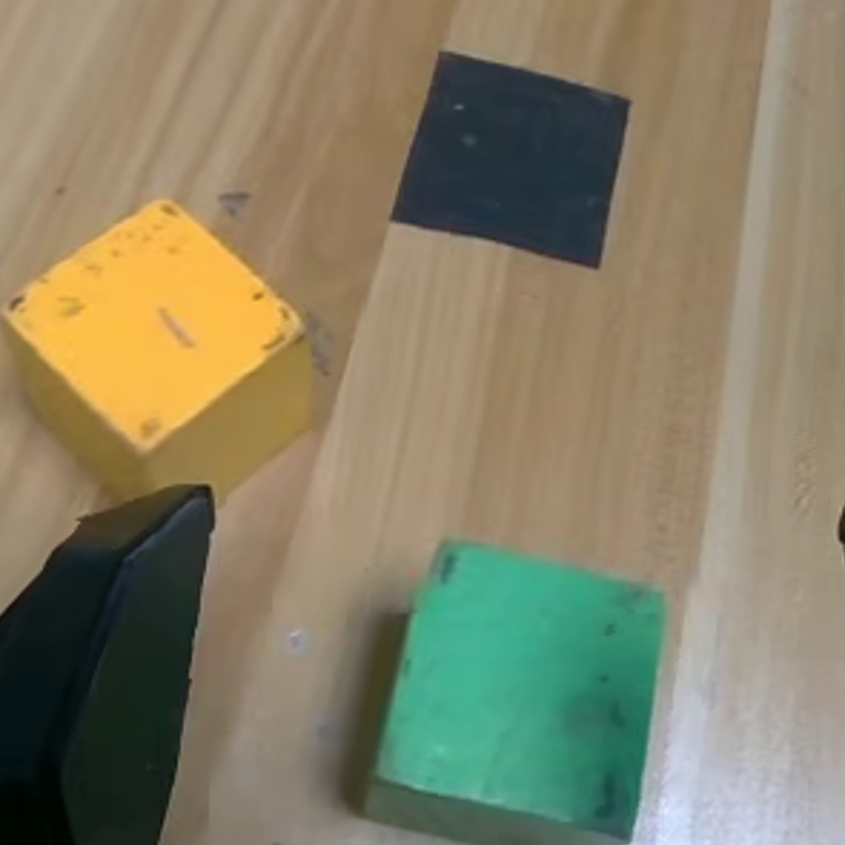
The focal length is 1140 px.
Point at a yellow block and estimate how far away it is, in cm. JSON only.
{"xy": [156, 345], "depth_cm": 19.2}
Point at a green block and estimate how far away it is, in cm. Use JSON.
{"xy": [519, 694], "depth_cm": 17.1}
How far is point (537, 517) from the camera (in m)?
0.23
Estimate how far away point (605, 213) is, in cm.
26.2
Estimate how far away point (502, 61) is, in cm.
27.9
